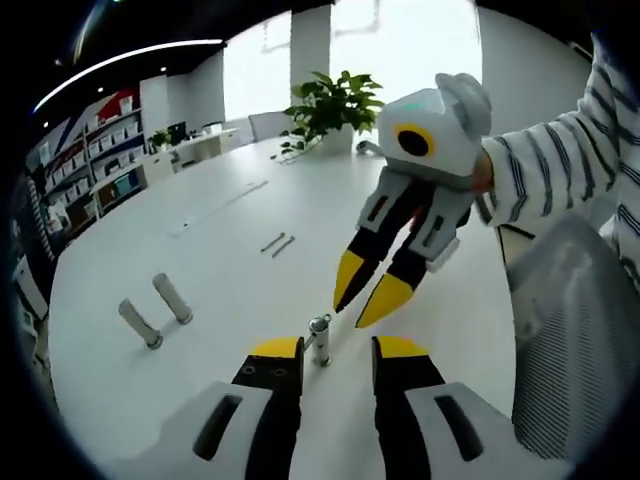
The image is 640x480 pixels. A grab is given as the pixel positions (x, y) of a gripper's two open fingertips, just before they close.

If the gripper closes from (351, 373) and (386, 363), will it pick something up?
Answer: No

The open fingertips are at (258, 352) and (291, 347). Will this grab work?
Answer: No

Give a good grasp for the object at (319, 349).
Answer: [[298, 344], [342, 341]]

